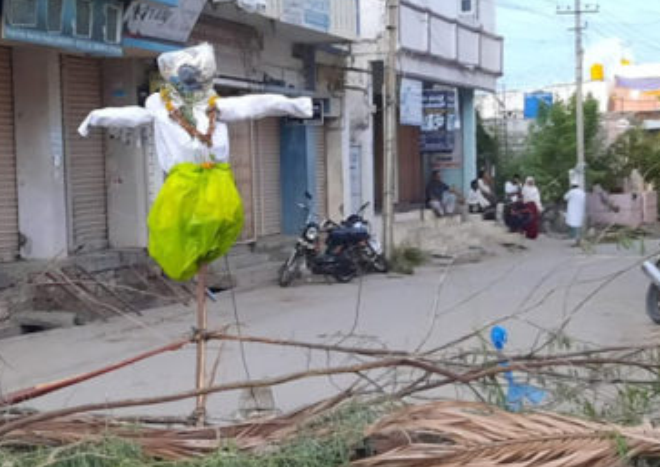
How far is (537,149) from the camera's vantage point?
35.4 metres

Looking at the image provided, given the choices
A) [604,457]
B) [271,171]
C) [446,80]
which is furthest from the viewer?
[446,80]

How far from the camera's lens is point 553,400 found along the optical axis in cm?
512

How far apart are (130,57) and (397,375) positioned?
35.8ft

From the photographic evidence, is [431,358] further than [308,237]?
No

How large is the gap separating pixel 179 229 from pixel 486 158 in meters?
32.3

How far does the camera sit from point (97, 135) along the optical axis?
15.6 meters

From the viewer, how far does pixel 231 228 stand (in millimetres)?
5847

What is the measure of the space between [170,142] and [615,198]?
3051 centimetres

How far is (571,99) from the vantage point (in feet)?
119

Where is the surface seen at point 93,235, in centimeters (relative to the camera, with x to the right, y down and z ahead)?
(-330, 3, 1548)

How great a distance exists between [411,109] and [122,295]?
14.3 meters

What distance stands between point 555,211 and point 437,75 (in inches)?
233

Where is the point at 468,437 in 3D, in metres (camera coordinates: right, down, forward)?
(0.56, 0.83, 4.48)

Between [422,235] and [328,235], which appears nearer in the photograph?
[328,235]

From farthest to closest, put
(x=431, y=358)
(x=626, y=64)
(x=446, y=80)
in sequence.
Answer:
(x=626, y=64), (x=446, y=80), (x=431, y=358)

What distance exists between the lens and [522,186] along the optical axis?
3107cm

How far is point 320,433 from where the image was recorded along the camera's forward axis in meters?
4.63

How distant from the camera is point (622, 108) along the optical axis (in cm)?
6039

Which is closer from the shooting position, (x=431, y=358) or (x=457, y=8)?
(x=431, y=358)

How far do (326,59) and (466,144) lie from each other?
11911mm

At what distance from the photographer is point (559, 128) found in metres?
34.9

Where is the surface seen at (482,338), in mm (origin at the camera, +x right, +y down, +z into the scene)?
(738, 510, 5310)
